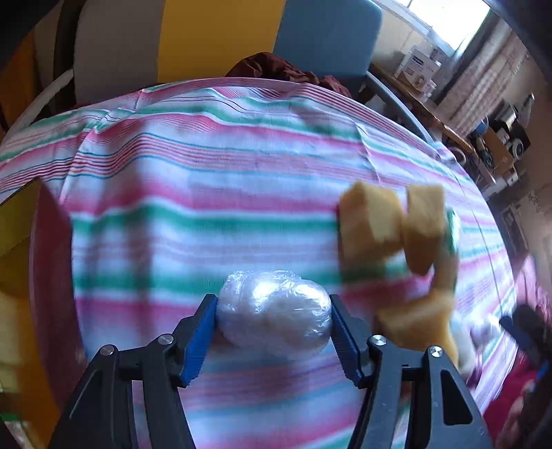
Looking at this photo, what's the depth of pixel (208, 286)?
About 13.0 centimetres.
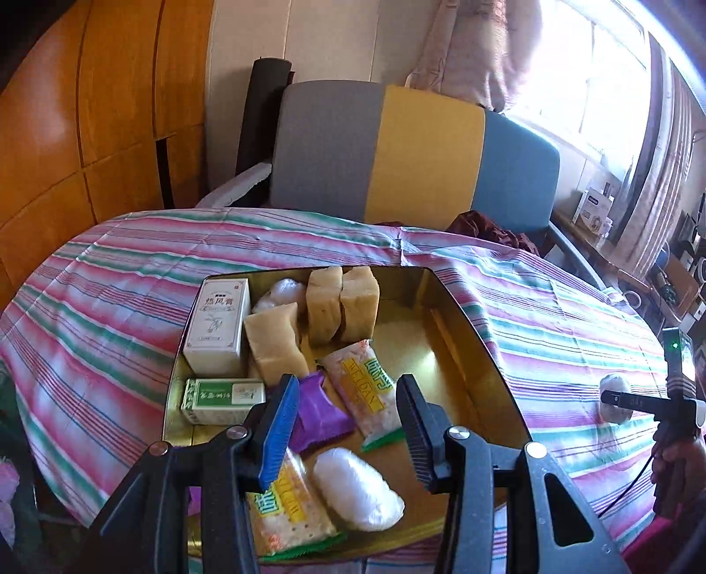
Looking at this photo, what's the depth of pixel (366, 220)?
About 96.1 centimetres.
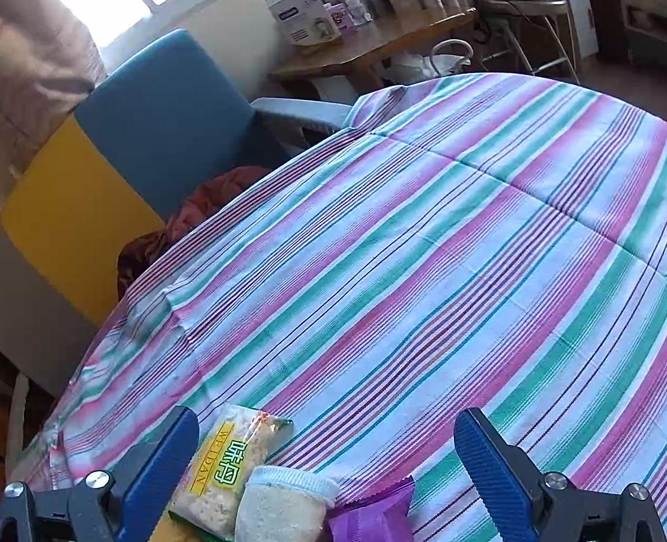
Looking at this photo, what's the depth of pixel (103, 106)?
About 64.7 centimetres.
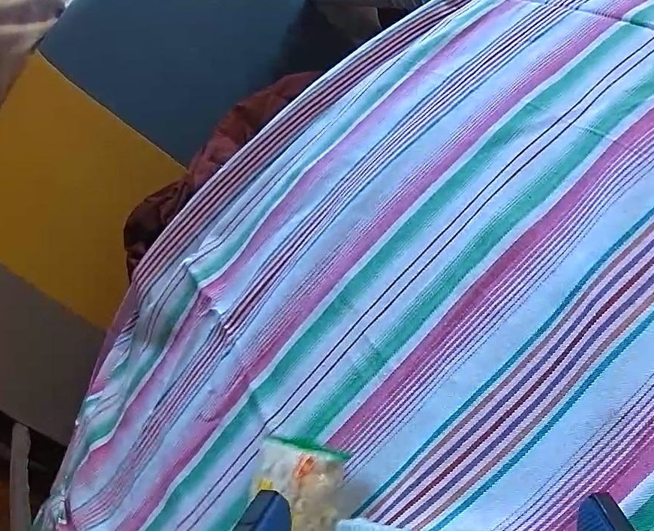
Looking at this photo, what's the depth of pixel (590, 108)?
About 20.3 centimetres.
